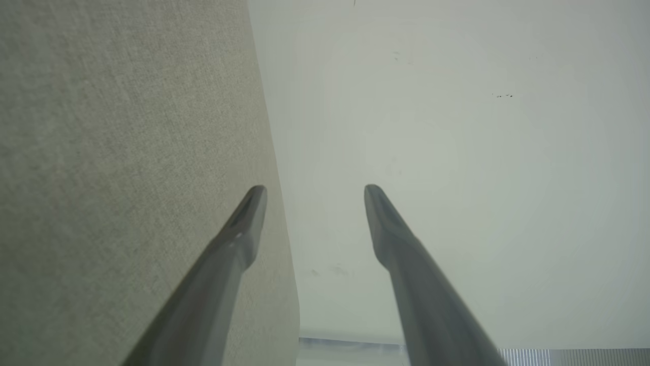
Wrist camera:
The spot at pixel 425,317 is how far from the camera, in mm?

around 58 mm

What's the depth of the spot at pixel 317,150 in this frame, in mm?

around 674 mm

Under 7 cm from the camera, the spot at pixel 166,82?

nope

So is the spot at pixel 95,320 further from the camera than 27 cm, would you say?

nope

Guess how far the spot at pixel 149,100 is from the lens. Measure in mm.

around 154 mm

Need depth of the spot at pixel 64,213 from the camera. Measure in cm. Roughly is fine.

around 11 cm

